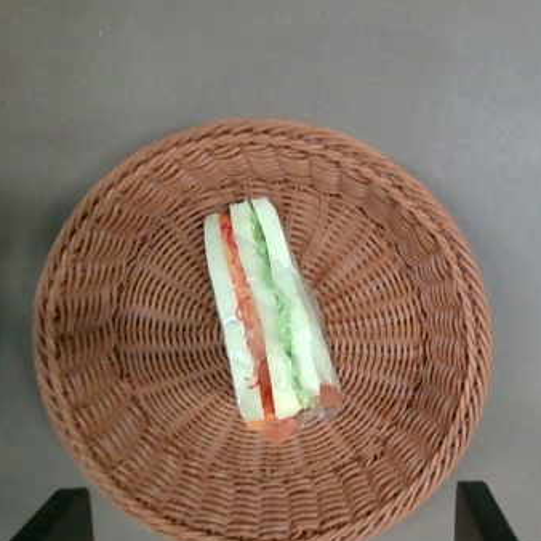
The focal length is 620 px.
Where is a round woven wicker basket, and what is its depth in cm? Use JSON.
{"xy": [128, 343], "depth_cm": 43.8}
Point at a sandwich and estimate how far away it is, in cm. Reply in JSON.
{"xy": [279, 356], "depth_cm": 34.0}
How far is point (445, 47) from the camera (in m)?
0.419
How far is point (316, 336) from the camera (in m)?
0.358
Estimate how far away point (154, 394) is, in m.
0.447
